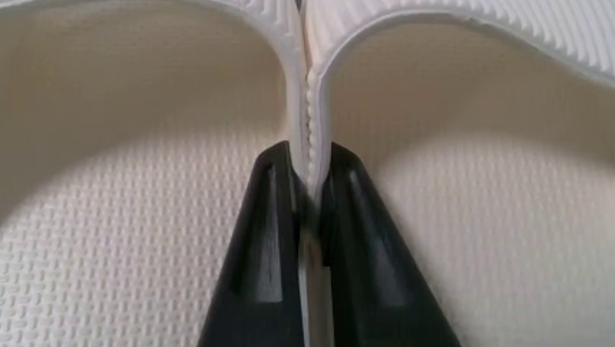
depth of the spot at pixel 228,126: 20.4cm
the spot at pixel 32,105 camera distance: 19.4cm
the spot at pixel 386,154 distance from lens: 19.5cm
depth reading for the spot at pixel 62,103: 19.9cm
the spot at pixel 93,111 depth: 20.2cm
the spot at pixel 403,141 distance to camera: 19.7cm
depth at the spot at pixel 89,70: 20.1cm
